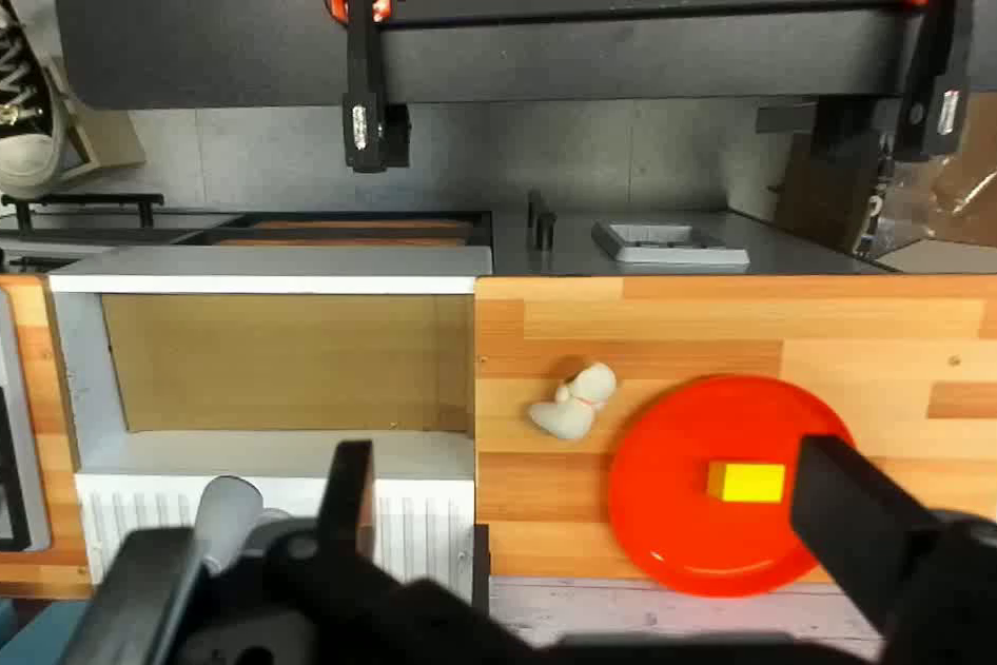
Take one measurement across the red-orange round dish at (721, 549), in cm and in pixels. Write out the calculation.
Physical span ≈ 17.9 cm
Edges: (689, 593), (756, 378)
Span in the image = √((756 - 689)² + (593 - 378)²) = 225 px
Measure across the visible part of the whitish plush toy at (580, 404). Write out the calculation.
Physical span ≈ 6.3 cm
Edges: (544, 429), (616, 381)
Span in the image = √((616 - 544)² + (429 - 381)²) = 87 px
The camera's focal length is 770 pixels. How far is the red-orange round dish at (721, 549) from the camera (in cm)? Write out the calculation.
Depth = focal length × physical span / span in the image = 770 × 17.9 / 225 = 61.3 cm
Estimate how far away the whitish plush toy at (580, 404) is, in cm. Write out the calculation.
Depth = focal length × physical span / span in the image = 770 × 6.3 / 87 = 55.8 cm
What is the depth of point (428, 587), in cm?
9.8
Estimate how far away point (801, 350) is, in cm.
56.7
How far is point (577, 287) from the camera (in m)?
0.56
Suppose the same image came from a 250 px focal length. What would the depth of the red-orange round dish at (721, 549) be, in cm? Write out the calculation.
Depth = focal length × physical span / span in the image = 250 × 17.9 / 225 = 19.9 cm
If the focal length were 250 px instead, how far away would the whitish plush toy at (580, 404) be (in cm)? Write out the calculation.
Depth = focal length × physical span / span in the image = 250 × 6.3 / 87 = 18.1 cm
